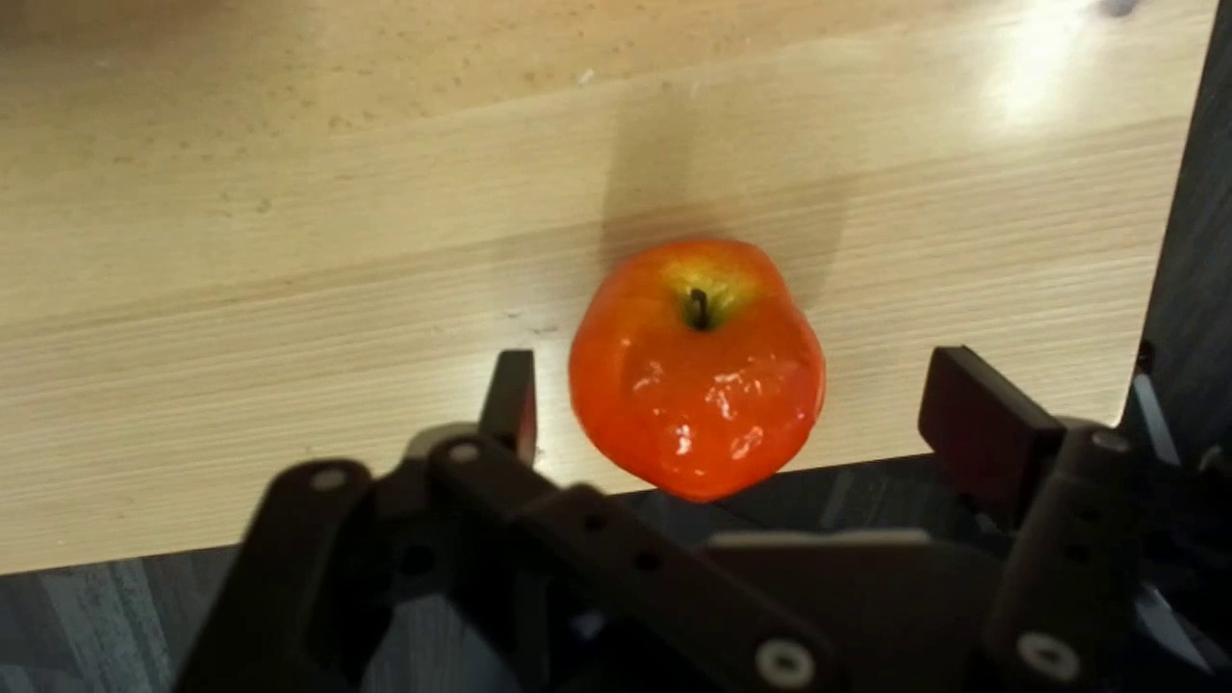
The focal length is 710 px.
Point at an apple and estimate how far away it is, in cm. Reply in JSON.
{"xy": [695, 354], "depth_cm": 19.1}
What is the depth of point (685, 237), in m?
0.245
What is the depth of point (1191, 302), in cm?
124.4
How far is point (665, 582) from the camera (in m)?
0.077
